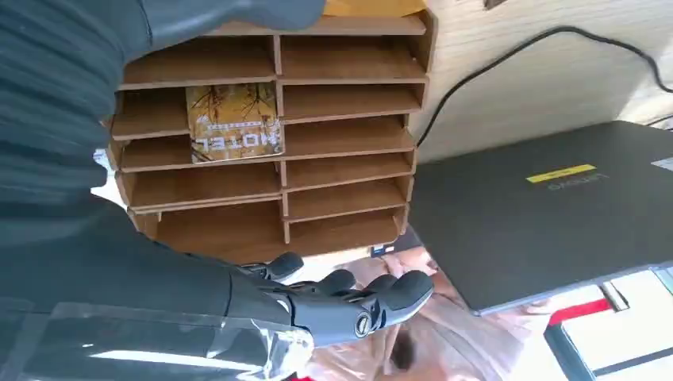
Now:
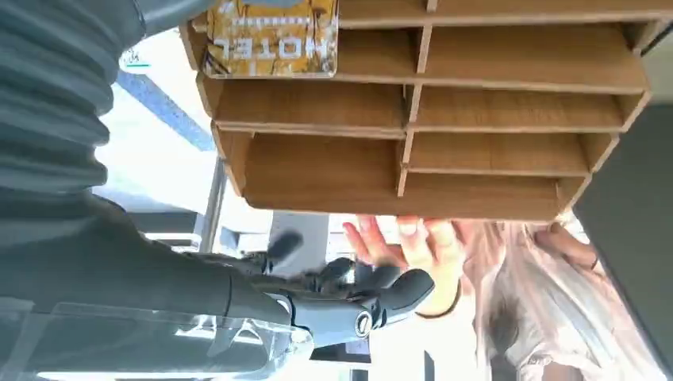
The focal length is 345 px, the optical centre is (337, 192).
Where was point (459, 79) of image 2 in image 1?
[307, 155]
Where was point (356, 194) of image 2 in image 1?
[253, 248]
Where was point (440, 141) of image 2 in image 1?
[308, 198]
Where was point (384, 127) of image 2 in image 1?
[265, 193]
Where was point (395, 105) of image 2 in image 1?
[270, 178]
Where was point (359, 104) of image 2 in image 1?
[244, 179]
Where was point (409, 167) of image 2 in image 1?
[289, 219]
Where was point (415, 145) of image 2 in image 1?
[290, 202]
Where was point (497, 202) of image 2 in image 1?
[357, 235]
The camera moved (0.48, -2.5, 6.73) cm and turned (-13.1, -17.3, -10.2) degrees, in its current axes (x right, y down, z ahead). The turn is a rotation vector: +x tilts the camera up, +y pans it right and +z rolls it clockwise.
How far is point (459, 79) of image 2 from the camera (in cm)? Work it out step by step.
Same point in image 1: (307, 155)
Lens distortion: small
Without the rotation = (307, 155) rotated by (13.1, 17.3, 10.2) degrees = (429, 74)
Shift in x = 429 - 459 = -30 px
Pixels from centre = 429 - 337 = 92 px
Depth = (focal length * move right - pixels from centre * move ahead) / shift = (345 * 0.48 - 92 * 6.73) / (-30) = (165.6 - 619.16) / (-30) = -453.56 / (-30) = 15.1 cm
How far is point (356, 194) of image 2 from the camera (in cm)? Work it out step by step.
Same point in image 1: (253, 248)
Lens distortion: small
Without the rotation = (253, 248) rotated by (13.1, 17.3, 10.2) degrees = (358, 162)
Shift in y = 162 - 194 = -32 px
Pixels from centre = 162 - 192 = -30 px
Depth = (focal length * move down - pixels from centre * move ahead) / shift = (345 * (-2.5) - (-30) * 6.73) / (-32) = (-862.5 - (-201.9)) / (-32) = -660.6 / (-32) = 20.6 cm
